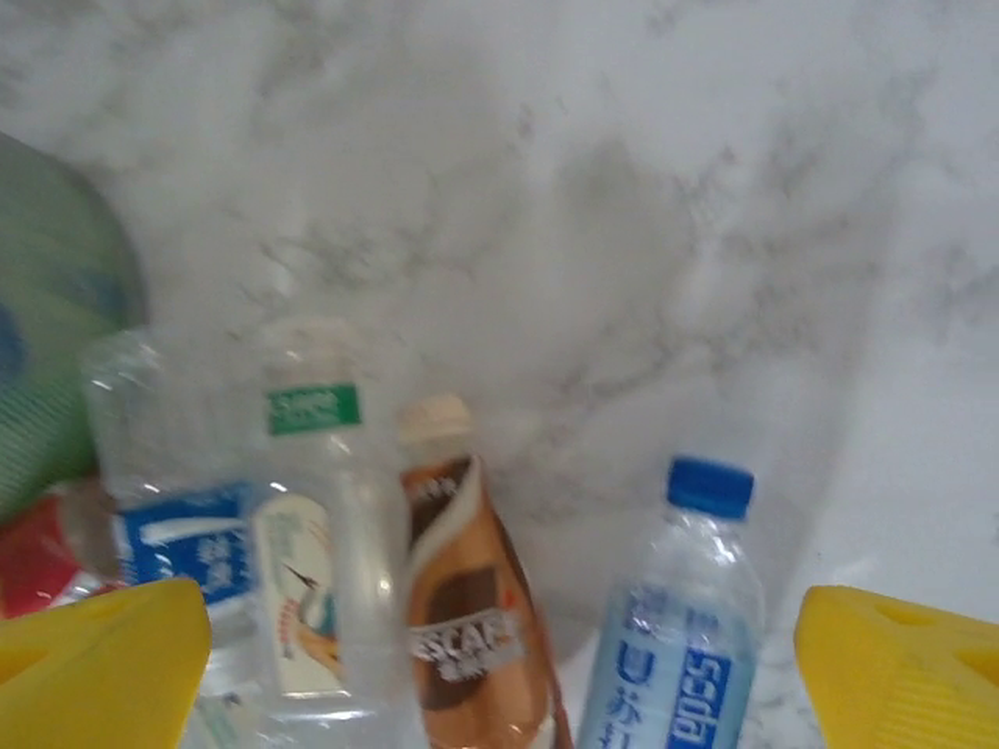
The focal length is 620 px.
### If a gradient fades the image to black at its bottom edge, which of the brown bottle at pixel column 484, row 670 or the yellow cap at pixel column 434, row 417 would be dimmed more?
the brown bottle

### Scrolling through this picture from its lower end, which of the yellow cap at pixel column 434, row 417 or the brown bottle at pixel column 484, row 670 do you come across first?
the brown bottle

